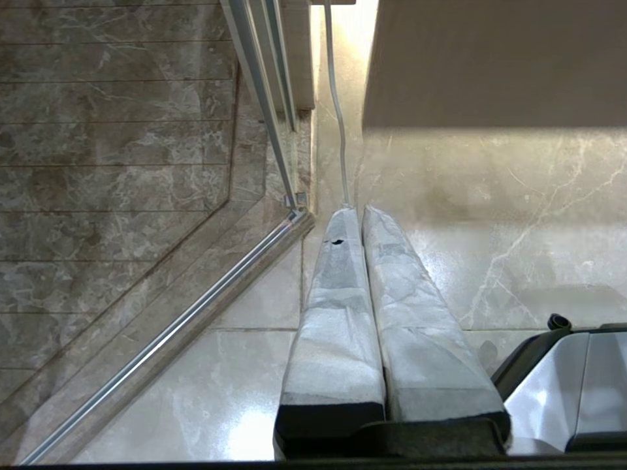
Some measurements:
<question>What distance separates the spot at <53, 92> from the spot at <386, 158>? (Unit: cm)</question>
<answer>50.9 cm</answer>
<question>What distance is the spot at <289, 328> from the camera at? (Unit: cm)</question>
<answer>56.8 cm</answer>
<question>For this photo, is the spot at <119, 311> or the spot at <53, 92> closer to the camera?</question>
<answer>The spot at <119, 311></answer>
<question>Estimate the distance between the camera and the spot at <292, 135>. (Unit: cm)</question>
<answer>60.5 cm</answer>
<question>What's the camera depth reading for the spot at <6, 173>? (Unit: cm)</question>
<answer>60.6 cm</answer>
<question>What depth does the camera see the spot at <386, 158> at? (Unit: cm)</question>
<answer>62.6 cm</answer>
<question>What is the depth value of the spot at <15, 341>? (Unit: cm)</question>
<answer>54.6 cm</answer>
